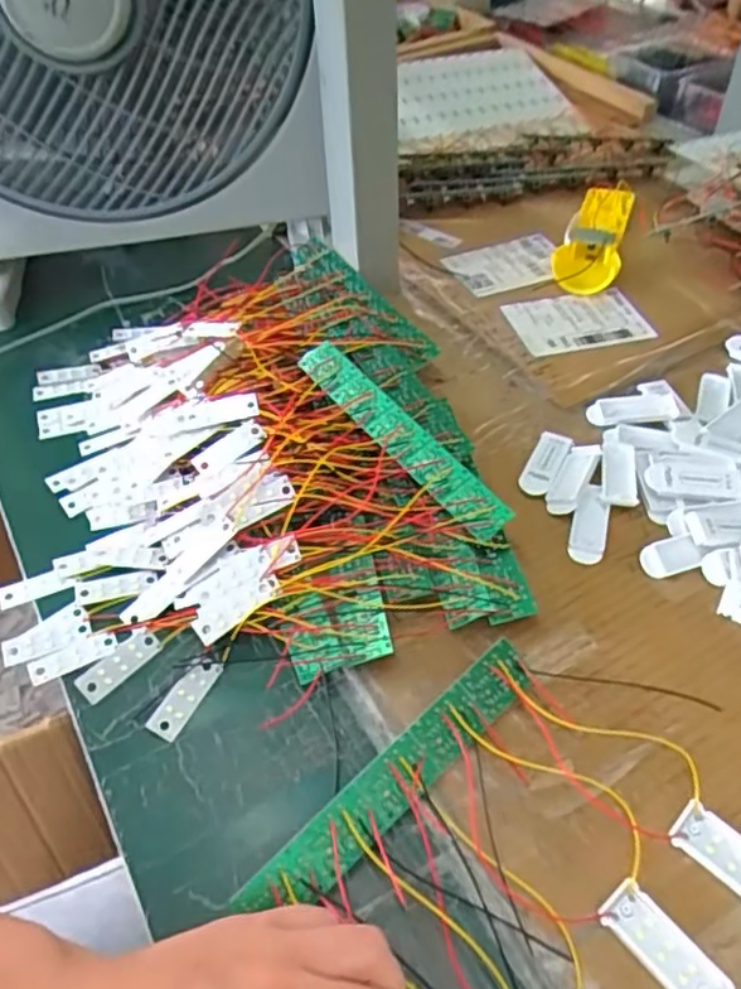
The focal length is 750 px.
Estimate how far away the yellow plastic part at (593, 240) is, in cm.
63.5
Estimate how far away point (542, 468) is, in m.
0.47
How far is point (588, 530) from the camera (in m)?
0.43
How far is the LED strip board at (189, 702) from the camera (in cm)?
38.9
